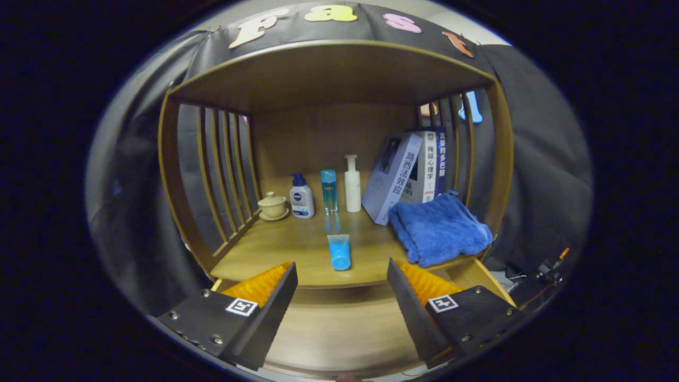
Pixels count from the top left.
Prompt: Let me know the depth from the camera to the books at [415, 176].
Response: roughly 0.423 metres

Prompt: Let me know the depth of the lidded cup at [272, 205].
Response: roughly 0.440 metres

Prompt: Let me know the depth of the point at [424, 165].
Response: roughly 0.366 metres

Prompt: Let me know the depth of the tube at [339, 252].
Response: roughly 0.269 metres

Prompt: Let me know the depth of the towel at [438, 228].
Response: roughly 0.271 metres

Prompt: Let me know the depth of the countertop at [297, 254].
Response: roughly 0.316 metres

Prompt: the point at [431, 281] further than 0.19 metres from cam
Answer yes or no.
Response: no

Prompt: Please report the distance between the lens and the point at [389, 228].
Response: roughly 0.397 metres

